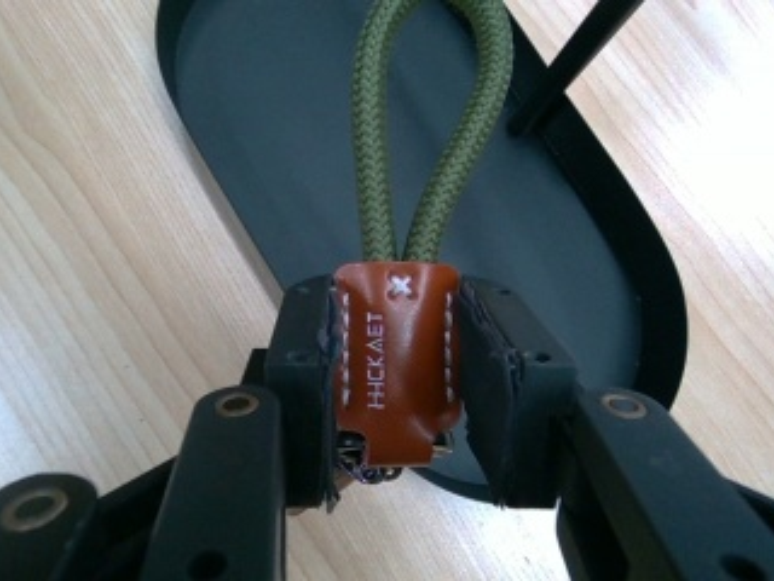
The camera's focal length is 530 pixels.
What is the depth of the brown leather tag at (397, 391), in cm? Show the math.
Physical size ≈ 3.6 cm
Opposite edges: (397, 262), (397, 466)
Size in pixels = 466 − 262 = 204 px
Depth = focal length × physical size / size in pixels = 530 × 3.6 / 204 = 9.4 cm
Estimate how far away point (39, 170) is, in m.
0.24
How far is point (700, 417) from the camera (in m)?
0.25
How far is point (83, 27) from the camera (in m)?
0.25
